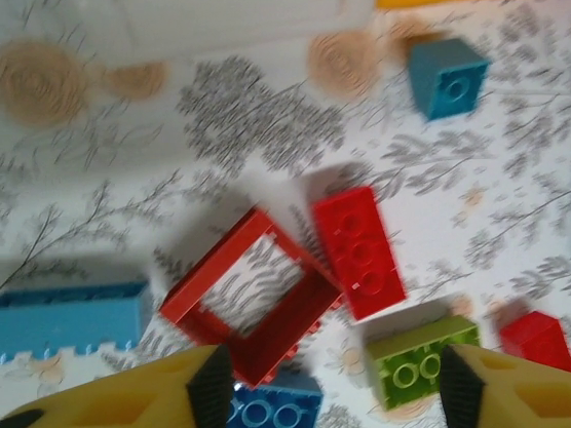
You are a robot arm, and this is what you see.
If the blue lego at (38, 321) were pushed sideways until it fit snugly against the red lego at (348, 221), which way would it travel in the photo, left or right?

right

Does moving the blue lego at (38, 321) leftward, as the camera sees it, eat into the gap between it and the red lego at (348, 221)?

no

